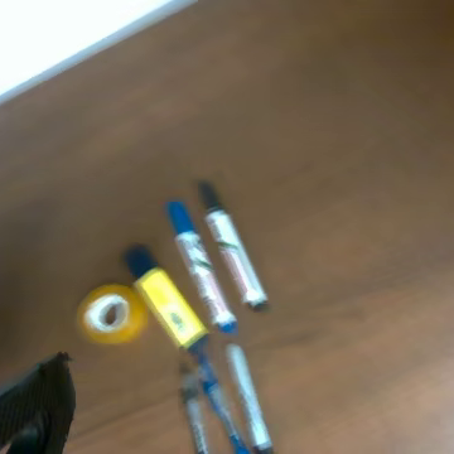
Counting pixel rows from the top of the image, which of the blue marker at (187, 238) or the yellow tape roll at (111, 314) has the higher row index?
The yellow tape roll

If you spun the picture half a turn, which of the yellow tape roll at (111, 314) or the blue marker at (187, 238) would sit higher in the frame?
The yellow tape roll

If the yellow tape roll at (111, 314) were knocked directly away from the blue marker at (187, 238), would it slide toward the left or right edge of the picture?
Left

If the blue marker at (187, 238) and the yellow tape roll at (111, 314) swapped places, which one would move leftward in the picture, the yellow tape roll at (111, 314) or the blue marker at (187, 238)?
The blue marker

